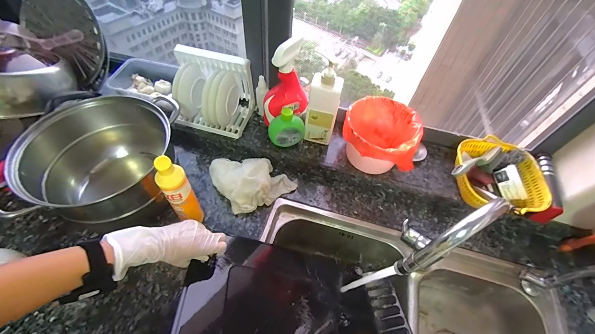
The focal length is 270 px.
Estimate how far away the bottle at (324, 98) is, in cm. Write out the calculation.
Edge pixels: (330, 59), (313, 142)
Real size ≈ 22.2 cm
Size in the image = √((330 − 313)² + (142 − 59)²) = 85 px
Distance = focal length × real size / size in the image = 270 × 22.2 / 85 = 70.5 cm
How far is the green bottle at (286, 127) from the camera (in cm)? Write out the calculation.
Edge pixels: (300, 117), (274, 144)
Real size ≈ 10.3 cm
Size in the image = √((300 − 274)² + (144 − 117)²) = 37 px
Distance = focal length × real size / size in the image = 270 × 10.3 / 37 = 75.2 cm
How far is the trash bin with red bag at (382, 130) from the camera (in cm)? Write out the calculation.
Edge pixels: (342, 133), (423, 133)
Real size ≈ 21.6 cm
Size in the image = 423 − 342 = 81 px
Distance = focal length × real size / size in the image = 270 × 21.6 / 81 = 72.0 cm
